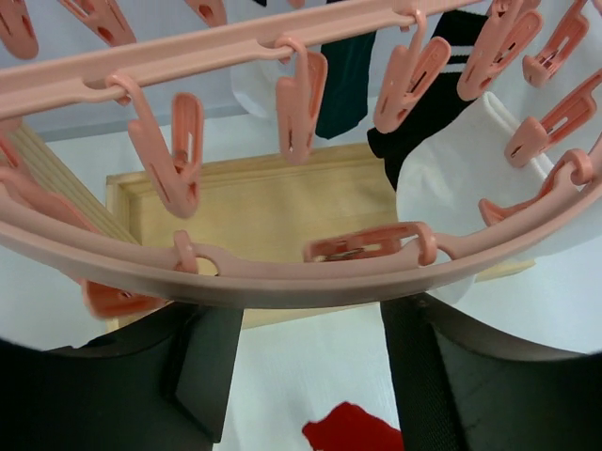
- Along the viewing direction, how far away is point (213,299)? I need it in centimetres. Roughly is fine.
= 8
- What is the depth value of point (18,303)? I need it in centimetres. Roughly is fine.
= 48
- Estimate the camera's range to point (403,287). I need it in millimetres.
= 85
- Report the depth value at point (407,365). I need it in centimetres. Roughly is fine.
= 10
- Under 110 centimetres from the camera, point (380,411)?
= Yes.
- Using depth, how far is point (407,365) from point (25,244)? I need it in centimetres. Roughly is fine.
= 10
